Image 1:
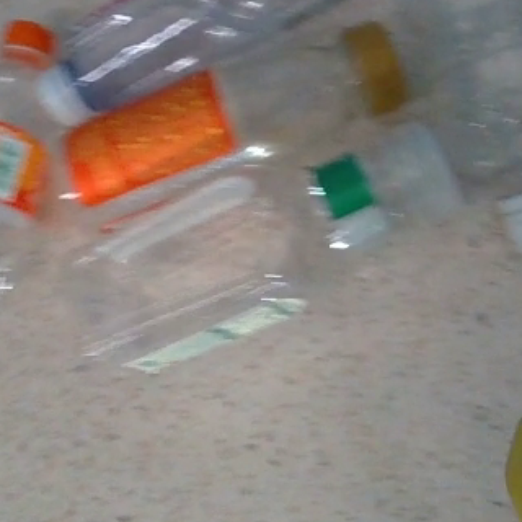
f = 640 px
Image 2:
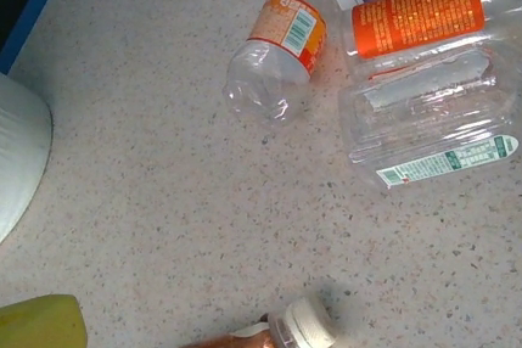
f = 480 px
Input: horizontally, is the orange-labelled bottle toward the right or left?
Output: Right
